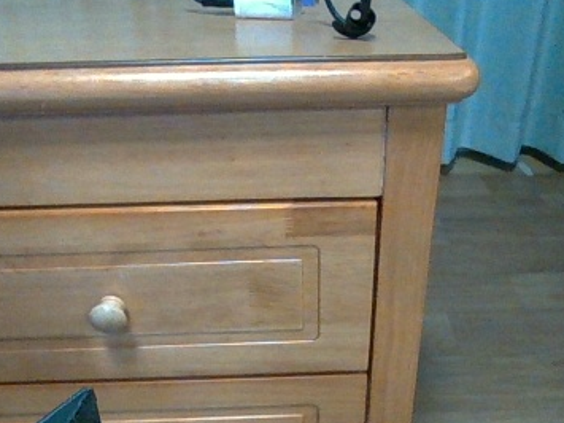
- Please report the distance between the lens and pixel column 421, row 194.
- It's roughly 0.416 m from the lens.
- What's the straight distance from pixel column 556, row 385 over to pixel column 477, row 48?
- Just about 0.837 m.
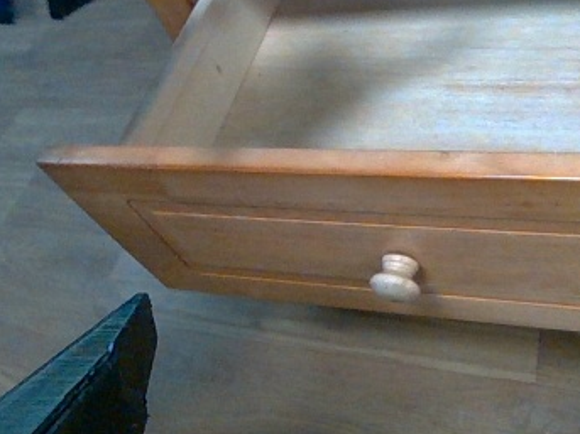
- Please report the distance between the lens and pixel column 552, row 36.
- It's roughly 0.428 m from the lens.
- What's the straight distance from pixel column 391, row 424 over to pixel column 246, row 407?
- Just about 0.153 m.
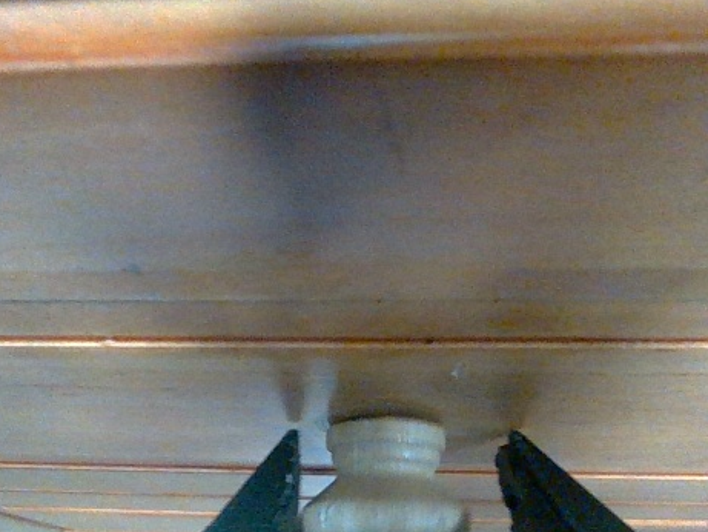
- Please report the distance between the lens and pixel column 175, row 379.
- It's roughly 0.079 m from the lens.
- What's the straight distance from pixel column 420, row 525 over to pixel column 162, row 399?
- Just about 0.041 m.
